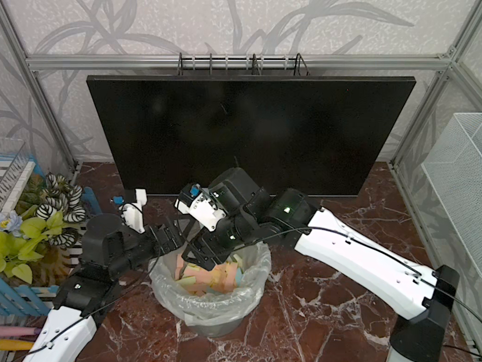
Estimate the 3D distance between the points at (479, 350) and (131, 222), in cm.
91.4
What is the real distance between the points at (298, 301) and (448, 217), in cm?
42.1
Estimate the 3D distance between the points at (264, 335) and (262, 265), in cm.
27.7
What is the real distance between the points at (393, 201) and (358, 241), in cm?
76.5
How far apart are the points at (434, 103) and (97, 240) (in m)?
1.053
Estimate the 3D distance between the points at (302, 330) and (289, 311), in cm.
5.5
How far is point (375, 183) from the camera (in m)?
1.182
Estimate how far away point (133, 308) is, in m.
0.891
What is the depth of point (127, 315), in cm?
88.7
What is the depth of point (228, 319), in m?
0.695
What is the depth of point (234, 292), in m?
0.637
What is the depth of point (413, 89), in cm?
64.4
